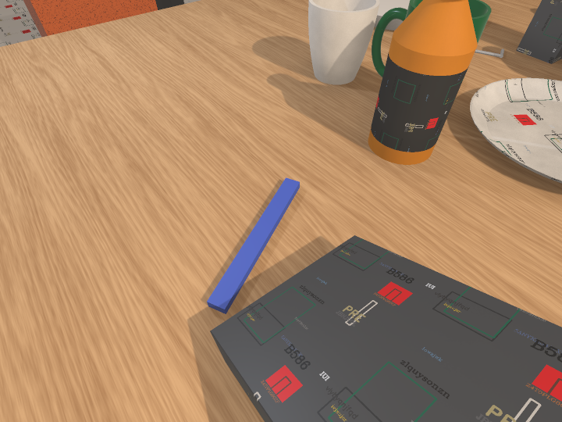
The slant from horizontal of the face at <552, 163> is 0°.
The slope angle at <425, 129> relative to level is 90°.
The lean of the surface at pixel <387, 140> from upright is 0°.
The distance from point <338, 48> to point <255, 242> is 25.2 cm.
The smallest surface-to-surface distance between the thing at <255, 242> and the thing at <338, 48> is 17.9 cm.
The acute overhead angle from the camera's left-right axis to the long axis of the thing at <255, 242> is 66°.
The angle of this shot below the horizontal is 49°.
